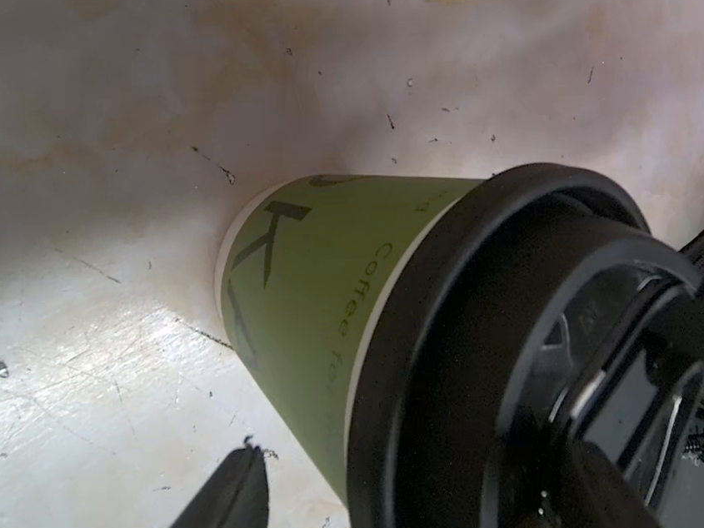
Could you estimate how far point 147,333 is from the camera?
0.180m

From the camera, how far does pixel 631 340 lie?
0.102 meters

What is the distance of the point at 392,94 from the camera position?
0.209 m

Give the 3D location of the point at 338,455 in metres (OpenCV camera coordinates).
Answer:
(-0.002, 0.031, 0.107)

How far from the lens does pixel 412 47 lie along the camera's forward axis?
8.25 inches

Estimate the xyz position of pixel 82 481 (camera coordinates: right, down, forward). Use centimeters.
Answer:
(-7.5, 5.5, 18.0)

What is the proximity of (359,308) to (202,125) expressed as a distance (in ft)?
0.307

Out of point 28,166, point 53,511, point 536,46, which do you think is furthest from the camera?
point 536,46

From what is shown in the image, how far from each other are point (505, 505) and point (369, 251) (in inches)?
1.90

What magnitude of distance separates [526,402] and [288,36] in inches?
5.38

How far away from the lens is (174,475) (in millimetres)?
196

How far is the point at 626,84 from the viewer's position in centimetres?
29.6

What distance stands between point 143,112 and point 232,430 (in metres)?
0.102

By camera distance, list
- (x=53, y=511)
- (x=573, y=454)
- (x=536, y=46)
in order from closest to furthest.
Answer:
(x=573, y=454) < (x=53, y=511) < (x=536, y=46)

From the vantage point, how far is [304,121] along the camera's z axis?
192 millimetres

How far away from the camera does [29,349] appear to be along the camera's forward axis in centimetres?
16.3

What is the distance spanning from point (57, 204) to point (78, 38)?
0.137ft

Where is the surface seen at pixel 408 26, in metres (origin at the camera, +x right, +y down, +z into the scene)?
(0.023, -0.087, 0.206)

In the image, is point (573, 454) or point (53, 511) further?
point (53, 511)

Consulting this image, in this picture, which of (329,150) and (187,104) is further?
(329,150)

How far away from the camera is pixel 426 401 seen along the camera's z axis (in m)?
0.095

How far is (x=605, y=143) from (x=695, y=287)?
0.211 metres
